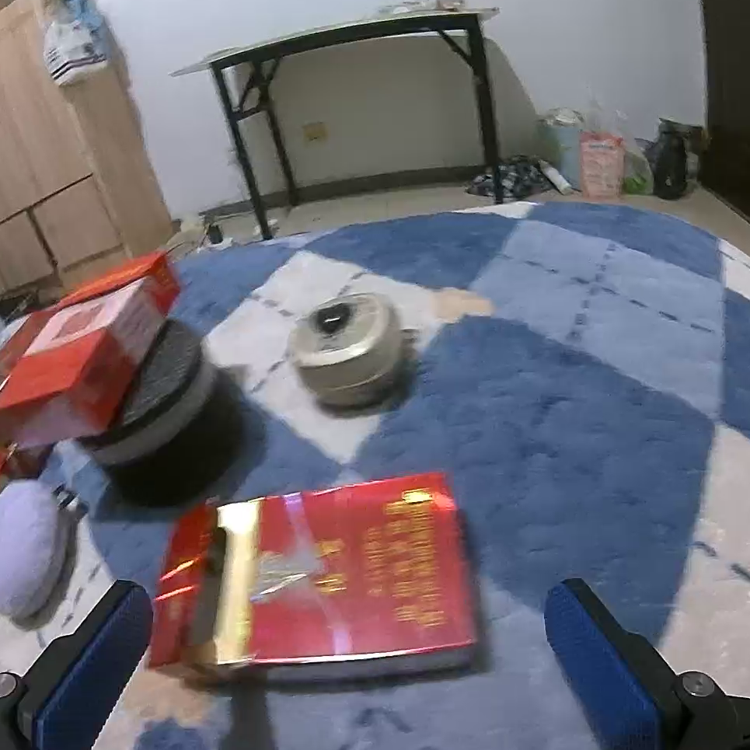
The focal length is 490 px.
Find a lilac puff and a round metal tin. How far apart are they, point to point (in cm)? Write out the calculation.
Lilac puff: at (24, 552), depth ≈ 18.7 cm
Round metal tin: at (350, 357), depth ≈ 20.7 cm
Gap in the image plane ≈ 17.8 cm
Depth gap = 20.7 - 18.7 = 2.0 cm
Straight-line distance = √(gap in the image plane² + depth gap²) = √(17.8² + 2.0²) = 17.9 cm
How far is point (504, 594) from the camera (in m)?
0.15
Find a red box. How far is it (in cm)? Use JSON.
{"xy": [78, 357], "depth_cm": 16.8}
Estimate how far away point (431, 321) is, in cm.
25.3
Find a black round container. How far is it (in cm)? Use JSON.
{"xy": [179, 443], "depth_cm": 19.5}
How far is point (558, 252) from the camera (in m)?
0.27
